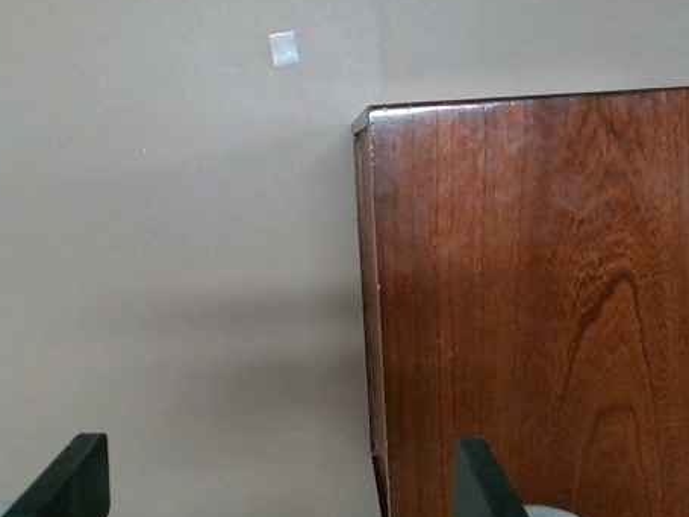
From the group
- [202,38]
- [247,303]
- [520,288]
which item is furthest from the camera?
[247,303]

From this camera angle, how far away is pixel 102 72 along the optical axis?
54.5cm

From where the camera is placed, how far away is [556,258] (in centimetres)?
38.0

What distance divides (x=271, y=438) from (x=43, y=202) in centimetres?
33.2

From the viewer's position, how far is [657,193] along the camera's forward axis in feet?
1.23

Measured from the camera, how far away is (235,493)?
62.4 cm

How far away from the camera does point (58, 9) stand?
53.3 cm

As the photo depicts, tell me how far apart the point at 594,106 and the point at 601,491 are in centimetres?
25.6

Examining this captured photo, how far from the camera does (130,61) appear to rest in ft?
1.79

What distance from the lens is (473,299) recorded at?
0.38m

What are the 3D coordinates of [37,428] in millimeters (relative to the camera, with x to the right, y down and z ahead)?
(-320, 176, 603)

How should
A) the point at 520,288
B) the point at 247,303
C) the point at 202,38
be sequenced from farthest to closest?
the point at 247,303
the point at 202,38
the point at 520,288

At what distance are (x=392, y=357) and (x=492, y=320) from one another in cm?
6.8

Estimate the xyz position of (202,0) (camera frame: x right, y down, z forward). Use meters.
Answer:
(-0.135, -0.244, 0.538)

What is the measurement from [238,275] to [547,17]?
1.279 ft

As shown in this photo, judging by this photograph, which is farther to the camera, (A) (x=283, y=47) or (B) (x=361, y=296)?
(B) (x=361, y=296)

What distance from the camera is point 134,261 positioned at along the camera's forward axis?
0.58m

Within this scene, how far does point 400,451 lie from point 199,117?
356 mm

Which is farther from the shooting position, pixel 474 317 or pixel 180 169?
pixel 180 169

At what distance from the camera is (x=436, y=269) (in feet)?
1.24

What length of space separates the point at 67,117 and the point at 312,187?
248mm

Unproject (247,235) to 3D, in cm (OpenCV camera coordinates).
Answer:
(-9.6, -2.3, 57.9)
